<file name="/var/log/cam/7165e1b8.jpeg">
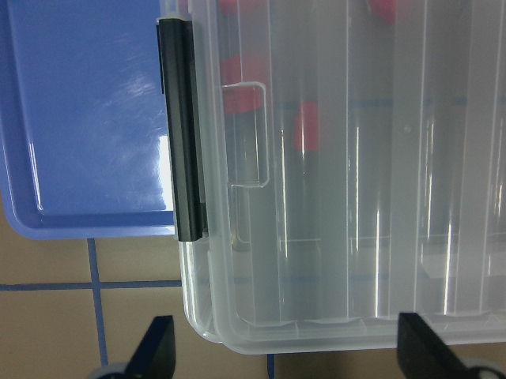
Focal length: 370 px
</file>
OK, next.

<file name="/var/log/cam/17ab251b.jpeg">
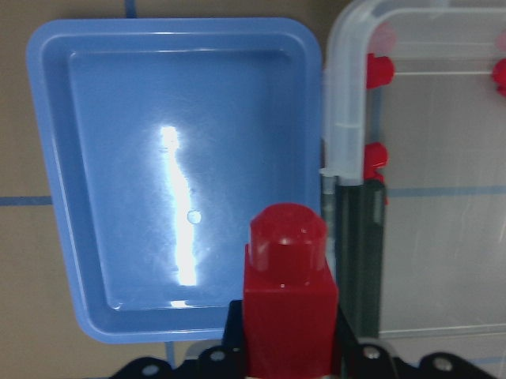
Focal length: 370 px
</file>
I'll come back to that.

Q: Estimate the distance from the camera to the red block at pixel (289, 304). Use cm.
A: 12.1 centimeters
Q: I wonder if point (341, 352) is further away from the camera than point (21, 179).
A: no
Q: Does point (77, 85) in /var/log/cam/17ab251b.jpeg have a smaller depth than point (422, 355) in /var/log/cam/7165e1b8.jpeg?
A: no
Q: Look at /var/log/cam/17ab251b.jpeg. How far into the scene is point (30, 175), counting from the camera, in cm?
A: 37.9 centimeters
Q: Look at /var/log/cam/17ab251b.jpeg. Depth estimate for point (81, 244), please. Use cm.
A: 38.3 centimeters
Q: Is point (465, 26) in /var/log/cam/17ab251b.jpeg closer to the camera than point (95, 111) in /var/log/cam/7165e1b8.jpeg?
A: yes
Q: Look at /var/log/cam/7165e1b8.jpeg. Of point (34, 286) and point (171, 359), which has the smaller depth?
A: point (171, 359)
